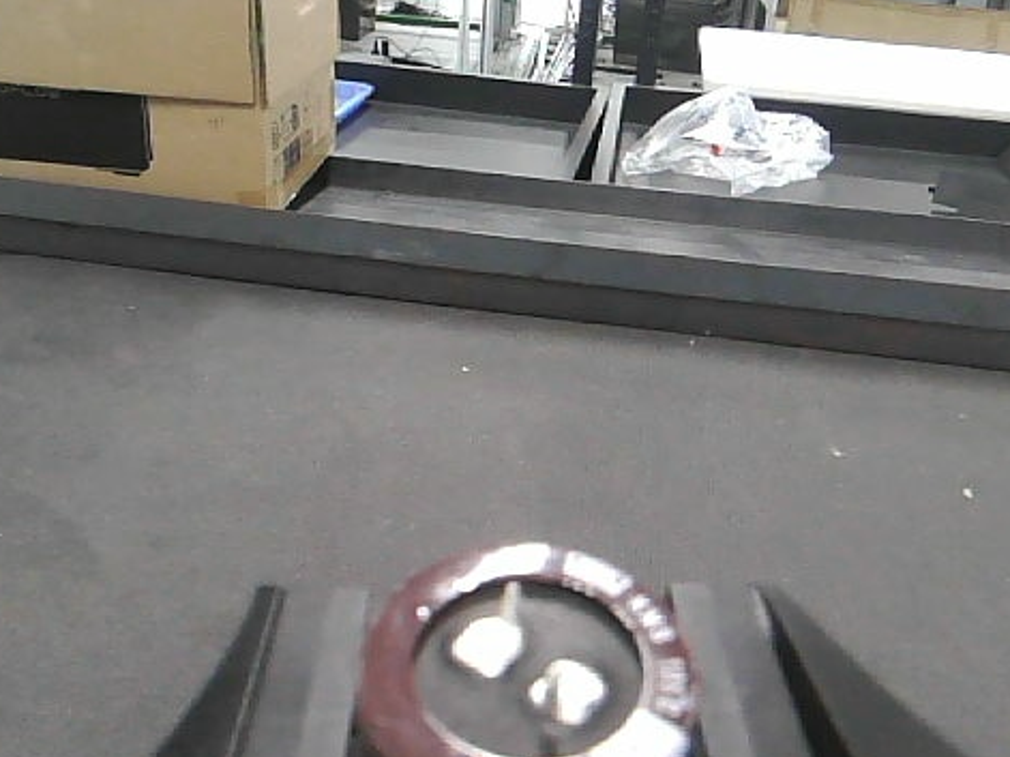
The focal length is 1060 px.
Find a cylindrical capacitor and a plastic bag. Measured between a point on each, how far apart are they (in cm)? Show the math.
Cylindrical capacitor: pixel (528, 687), depth ≈ 9.0 cm
Plastic bag: pixel (734, 142), depth ≈ 161.9 cm
Difference across the image ≈ 51.6 cm
Depth difference = 161.9 − 9.0 = 152.9 cm
Straight-line distance = √(difference across the image² + depth difference²) = √(51.6² + 152.9²) = 161.4 cm
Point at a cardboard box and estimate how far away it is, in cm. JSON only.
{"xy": [95, 43], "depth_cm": 94.3}
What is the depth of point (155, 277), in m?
1.01
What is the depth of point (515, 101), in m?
1.86
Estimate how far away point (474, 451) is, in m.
0.78
